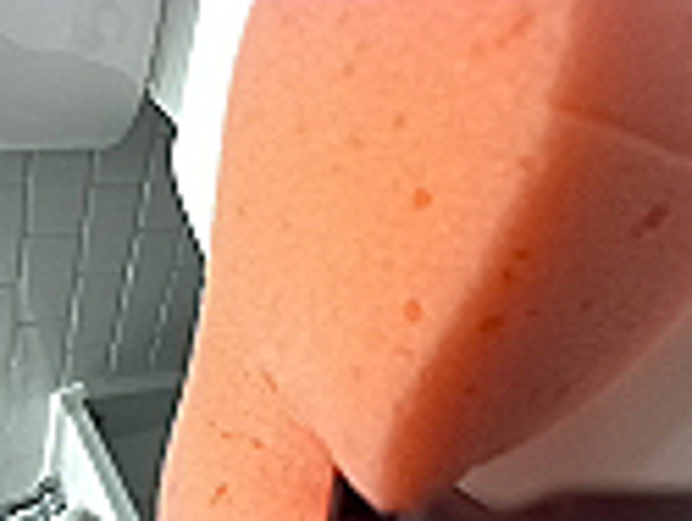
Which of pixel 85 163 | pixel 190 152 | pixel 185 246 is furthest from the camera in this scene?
pixel 185 246

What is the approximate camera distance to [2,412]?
0.762 metres

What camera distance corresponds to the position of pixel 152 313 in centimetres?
86.2

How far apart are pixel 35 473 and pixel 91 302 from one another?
0.410m

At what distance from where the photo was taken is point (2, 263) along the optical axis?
63.8 cm

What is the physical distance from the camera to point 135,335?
866 mm

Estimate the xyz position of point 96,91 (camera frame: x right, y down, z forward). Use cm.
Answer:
(-23.1, -15.7, 42.6)

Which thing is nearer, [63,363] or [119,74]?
[119,74]

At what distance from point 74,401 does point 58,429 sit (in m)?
0.070

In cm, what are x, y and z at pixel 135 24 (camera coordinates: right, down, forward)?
(-18.5, -20.8, 40.8)

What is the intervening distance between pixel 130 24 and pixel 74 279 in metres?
0.467

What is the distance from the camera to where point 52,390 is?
807mm

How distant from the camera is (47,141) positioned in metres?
0.443

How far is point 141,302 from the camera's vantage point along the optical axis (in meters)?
0.833

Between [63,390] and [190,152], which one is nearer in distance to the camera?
[190,152]

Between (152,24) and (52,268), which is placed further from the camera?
(52,268)

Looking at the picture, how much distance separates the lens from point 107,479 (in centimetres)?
70.3

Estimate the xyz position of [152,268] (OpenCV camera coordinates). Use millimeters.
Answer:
(-338, 15, 810)

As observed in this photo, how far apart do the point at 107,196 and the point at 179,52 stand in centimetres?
36.0

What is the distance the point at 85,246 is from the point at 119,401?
1.110ft

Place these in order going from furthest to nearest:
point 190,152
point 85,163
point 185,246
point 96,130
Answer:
point 185,246 > point 85,163 > point 96,130 > point 190,152

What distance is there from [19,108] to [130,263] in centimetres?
41.0

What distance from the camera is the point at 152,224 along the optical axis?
0.765 metres
